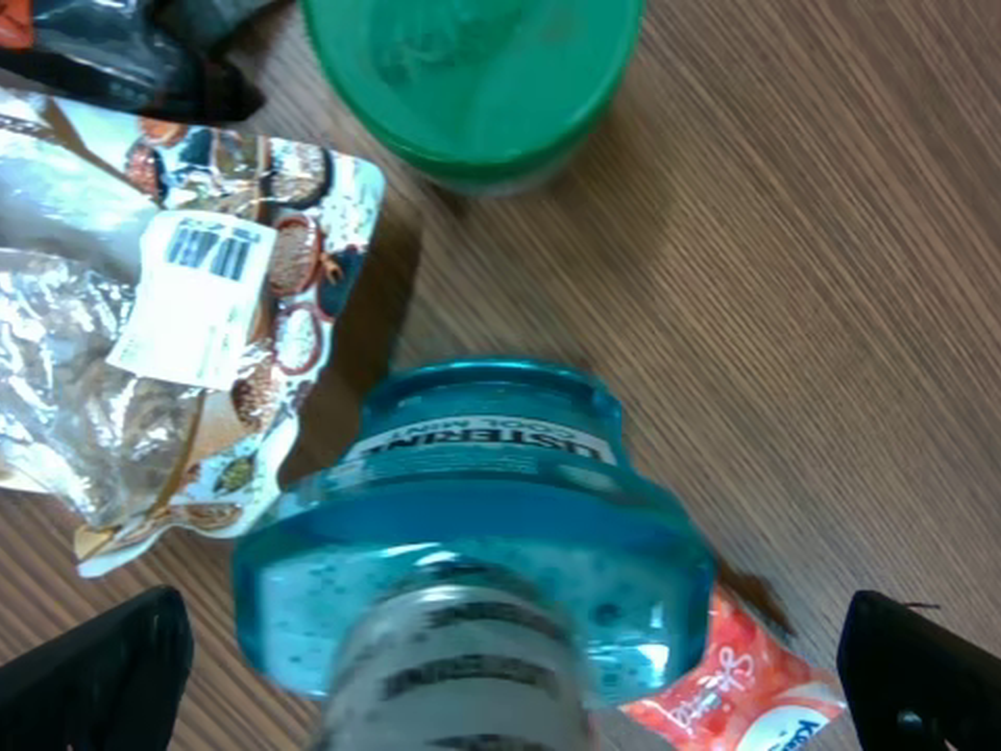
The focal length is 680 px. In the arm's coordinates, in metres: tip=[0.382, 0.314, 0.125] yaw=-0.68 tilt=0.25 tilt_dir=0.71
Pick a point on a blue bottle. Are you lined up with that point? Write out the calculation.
Blue bottle: at (486, 491)
Spot straight below the gripper: (498, 402)
Offset right in the image ≈ -0.004 m
Offset up in the image ≈ 0.016 m (as if seen from straight overhead; perspective puts the point's pixel below the landing spot)
Image right, in the arm's axes = (cos(yaw), sin(yaw)) = (cos(-0.68), sin(-0.68)) = (0.778, -0.629)
Image up, in the arm's axes = (-sin(yaw), cos(yaw)) = (0.629, 0.778)
Move = offset right · image right + offset up · image up = -0.004 · (0.778, -0.629) + 0.016 · (0.629, 0.778) = (0.007, 0.015) m
Target = tip + move = (0.382, 0.314) + (0.007, 0.015) = (0.389, 0.329) m
Distance to move = √(0.007² + 0.015²) = 0.017 m
Lined up (within 0.02 m)? 0.017 < 0.02, so yes
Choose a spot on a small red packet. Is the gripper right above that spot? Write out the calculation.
Small red packet: at (755, 699)
Spot straight below the gripper: (498, 402)
Offset right in the image ≈ 0.080 m
Offset up in the image ≈ -0.088 m
Image right, in the arm's axes = (cos(yaw), sin(yaw)) = (cos(-0.68), sin(-0.68)) = (0.778, -0.629)
Image up, in the arm's axes = (-sin(yaw), cos(yaw)) = (0.629, 0.778)
Move = offset right · image right + offset up · image up = 0.080 · (0.778, -0.629) + (-0.088) · (0.629, 0.778) = (0.007, -0.119) m
Target = tip + move = (0.382, 0.314) + (0.007, -0.119) = (0.389, 0.195) m
Distance to move = √(0.007² + (-0.119)²) = 0.119 m
Lined up (within 0.02 m)? 0.119 ≥ 0.02, so no
